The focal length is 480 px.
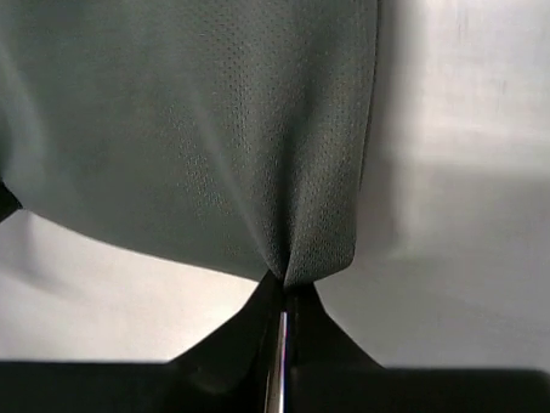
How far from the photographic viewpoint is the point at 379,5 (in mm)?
111

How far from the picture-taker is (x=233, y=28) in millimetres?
130

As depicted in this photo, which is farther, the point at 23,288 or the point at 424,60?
the point at 23,288

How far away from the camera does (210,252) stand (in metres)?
0.175

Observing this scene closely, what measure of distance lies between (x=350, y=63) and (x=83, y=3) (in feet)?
0.314

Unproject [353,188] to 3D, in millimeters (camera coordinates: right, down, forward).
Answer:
(22, -5, 129)

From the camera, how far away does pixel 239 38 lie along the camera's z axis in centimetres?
13.0

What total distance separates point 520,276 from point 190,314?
0.445ft

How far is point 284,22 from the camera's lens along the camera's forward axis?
4.75 inches

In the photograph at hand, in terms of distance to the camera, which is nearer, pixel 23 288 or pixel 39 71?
pixel 39 71

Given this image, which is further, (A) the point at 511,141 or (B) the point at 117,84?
(B) the point at 117,84

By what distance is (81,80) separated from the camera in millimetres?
177

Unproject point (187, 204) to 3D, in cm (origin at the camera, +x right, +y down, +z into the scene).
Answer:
(-3.1, -0.1, 17.1)

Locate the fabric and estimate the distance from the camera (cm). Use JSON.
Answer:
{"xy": [190, 88], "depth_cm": 14.8}

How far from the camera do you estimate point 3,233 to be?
270mm

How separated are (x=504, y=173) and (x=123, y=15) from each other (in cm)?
12.1

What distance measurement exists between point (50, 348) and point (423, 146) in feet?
0.905

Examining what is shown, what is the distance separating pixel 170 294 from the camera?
0.207 metres
